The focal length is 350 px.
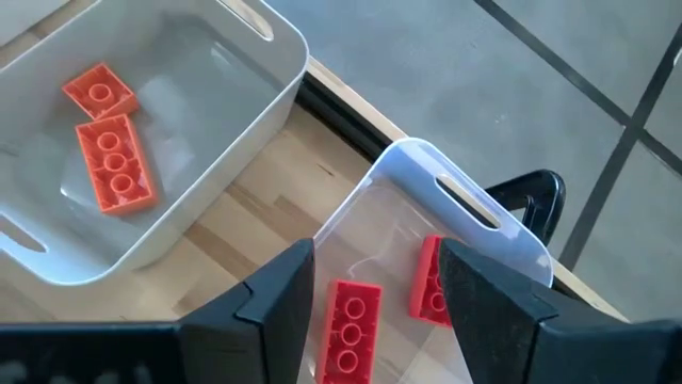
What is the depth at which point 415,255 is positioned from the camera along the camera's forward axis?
0.952ft

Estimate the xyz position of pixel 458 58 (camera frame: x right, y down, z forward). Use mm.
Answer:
(463, -558, 1424)

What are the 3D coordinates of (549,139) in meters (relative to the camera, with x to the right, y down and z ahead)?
(0.848, -0.224, 1.437)

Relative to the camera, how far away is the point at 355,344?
0.235 metres

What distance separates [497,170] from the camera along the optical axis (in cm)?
133.7

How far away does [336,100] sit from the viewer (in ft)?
0.934

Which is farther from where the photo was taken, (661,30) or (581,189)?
(661,30)

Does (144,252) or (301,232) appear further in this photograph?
(301,232)

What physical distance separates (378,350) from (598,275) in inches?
56.99

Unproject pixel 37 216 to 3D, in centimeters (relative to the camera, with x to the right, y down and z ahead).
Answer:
(-21.3, 1.6, 23.5)

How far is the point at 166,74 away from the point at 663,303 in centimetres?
188.8

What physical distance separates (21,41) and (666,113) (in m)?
2.268

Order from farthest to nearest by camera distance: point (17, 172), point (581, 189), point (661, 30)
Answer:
point (661, 30) > point (581, 189) > point (17, 172)

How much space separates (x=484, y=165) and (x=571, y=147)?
454 mm

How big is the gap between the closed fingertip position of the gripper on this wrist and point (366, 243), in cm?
17.5

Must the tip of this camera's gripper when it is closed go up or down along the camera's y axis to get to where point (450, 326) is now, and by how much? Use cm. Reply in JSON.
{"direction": "down", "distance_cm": 8.2}

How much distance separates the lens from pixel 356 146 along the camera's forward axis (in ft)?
0.976

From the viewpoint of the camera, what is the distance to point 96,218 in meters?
0.243

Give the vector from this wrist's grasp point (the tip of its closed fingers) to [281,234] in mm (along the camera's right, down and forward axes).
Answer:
(-62, 14, 162)

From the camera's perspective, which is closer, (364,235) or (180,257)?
(180,257)

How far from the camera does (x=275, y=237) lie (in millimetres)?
269

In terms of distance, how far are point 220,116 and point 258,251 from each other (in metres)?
0.112

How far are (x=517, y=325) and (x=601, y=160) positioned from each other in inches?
70.11

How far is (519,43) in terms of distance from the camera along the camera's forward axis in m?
1.521

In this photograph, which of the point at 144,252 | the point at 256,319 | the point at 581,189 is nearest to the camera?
the point at 256,319

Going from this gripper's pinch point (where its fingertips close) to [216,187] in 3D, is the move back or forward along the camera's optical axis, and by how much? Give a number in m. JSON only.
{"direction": "forward", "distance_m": 0.129}

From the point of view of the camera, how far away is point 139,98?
26.6 centimetres
